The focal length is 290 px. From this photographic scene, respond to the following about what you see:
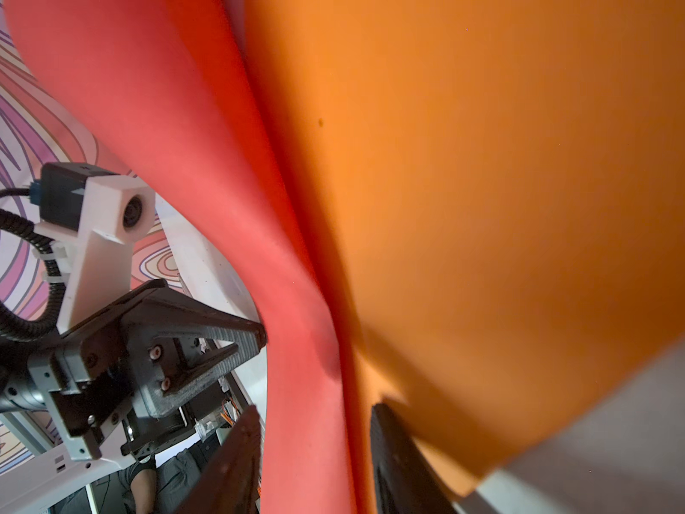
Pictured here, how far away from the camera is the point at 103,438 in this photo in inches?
6.17

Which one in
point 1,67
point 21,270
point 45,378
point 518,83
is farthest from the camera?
point 21,270

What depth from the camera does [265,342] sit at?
0.189 metres

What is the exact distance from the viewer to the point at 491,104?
41 mm

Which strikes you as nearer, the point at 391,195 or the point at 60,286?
the point at 391,195

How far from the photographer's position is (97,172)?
0.500 feet

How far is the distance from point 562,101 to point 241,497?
0.099 m

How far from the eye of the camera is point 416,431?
86mm

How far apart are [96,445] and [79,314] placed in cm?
7.0

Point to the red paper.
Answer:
[304,444]

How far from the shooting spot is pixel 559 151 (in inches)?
1.53

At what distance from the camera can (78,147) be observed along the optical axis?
48.4 cm

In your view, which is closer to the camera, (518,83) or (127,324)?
(518,83)

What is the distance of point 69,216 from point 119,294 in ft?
0.187

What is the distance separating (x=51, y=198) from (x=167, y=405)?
0.132m

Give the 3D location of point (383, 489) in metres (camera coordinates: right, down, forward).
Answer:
(0.011, 0.060, 0.081)

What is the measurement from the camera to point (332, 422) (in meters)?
0.119

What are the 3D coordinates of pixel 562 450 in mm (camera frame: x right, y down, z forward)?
(38, 31, 53)
